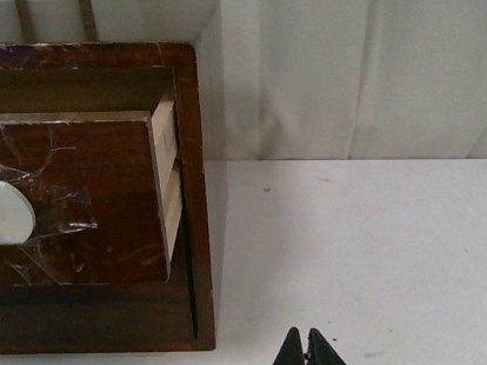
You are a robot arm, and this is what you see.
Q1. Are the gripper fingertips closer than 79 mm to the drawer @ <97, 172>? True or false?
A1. False.

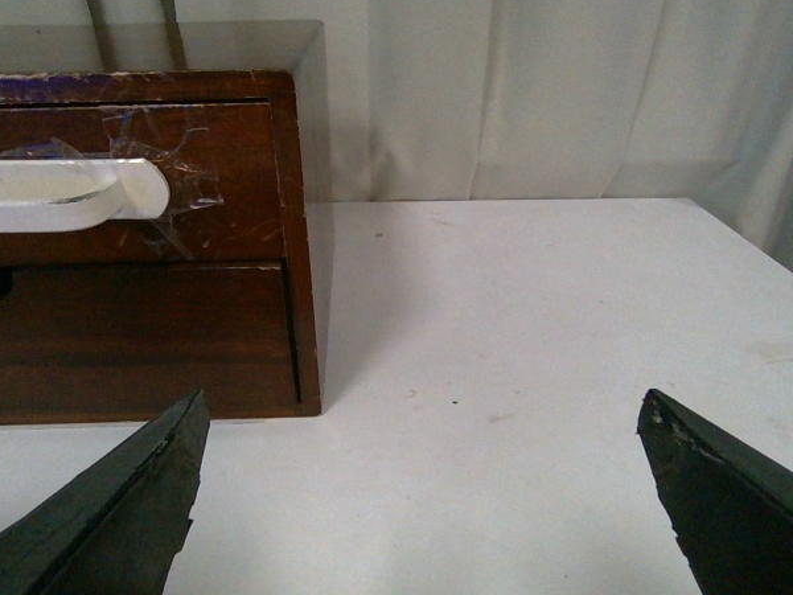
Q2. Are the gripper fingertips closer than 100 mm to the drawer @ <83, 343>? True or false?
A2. False.

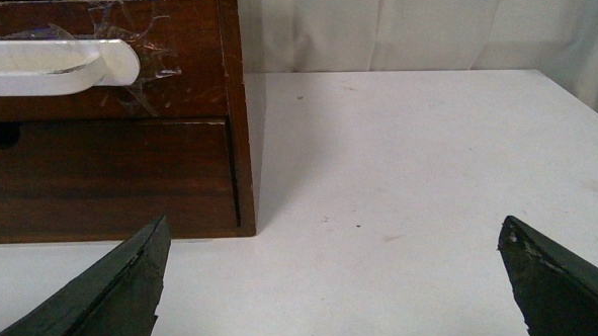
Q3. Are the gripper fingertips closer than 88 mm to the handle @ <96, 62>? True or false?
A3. False.

